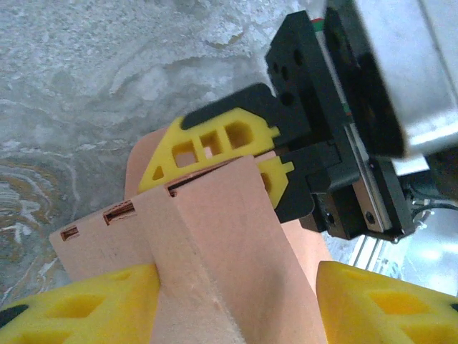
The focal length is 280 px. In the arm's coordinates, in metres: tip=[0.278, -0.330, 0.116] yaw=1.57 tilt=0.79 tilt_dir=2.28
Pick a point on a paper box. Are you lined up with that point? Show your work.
Paper box: pixel (229, 236)
Spot straight below the gripper: (236, 278)
Error right in the image: about -0.007 m
Error up in the image: about 0.015 m
Image right, in the arm's axes = (cos(yaw), sin(yaw)) = (cos(1.57), sin(1.57)) = (0.001, 1.000)
Image up, in the arm's axes = (-sin(yaw), cos(yaw)) = (-1.000, 0.001)
Move = error right * image right + error up * image up = -0.007 * (0.001, 1.000) + 0.015 * (-1.000, 0.001) = (-0.015, -0.007) m
Target = tip + move = (0.278, -0.330) + (-0.015, -0.007) = (0.263, -0.337) m
Length of the move = sqrt((-0.015)^2 + (-0.007)^2) = 0.017 m
Lined up (within 0.02 m)? 0.017 < 0.02, so yes
